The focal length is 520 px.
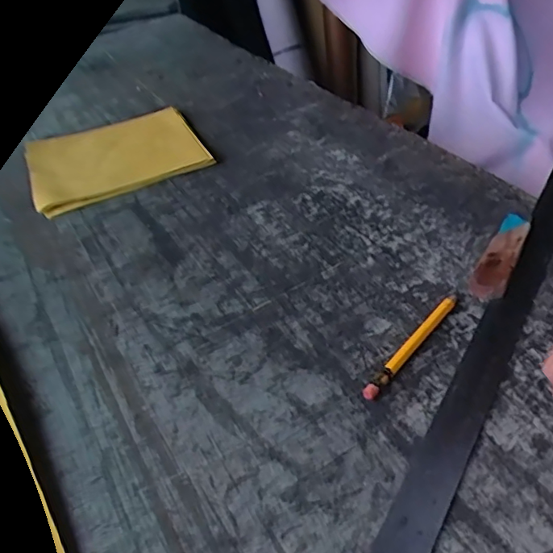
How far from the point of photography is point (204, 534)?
30.0 centimetres

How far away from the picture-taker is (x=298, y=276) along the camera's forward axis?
1.538ft

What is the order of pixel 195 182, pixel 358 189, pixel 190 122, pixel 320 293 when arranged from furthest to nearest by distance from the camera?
pixel 190 122, pixel 195 182, pixel 358 189, pixel 320 293

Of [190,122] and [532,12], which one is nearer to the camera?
[190,122]

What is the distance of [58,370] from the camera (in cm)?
41.1

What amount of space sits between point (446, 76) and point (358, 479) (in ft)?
3.534

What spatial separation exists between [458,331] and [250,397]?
0.546ft

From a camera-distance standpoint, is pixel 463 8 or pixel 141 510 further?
pixel 463 8

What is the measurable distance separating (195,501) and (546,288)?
1.038 ft

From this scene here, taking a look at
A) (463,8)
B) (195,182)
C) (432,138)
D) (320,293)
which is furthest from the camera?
(432,138)

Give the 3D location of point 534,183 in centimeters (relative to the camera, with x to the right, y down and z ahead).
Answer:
(56.9, -20.6, 115.3)

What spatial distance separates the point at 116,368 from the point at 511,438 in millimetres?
284

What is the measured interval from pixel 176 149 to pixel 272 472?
498 millimetres

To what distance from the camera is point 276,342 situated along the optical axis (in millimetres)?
410

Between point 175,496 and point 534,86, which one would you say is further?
point 534,86

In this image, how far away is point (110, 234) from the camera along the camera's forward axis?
555 mm

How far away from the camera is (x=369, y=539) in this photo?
289 millimetres

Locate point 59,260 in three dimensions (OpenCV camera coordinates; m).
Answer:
(-0.221, -0.016, 0.529)

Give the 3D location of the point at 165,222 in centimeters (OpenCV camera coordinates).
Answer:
(-12.0, -5.8, 56.3)

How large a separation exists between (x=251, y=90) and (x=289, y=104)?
0.325ft

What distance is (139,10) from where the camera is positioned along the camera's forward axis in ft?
4.552

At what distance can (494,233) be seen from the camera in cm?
48.7

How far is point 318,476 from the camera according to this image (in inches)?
12.61
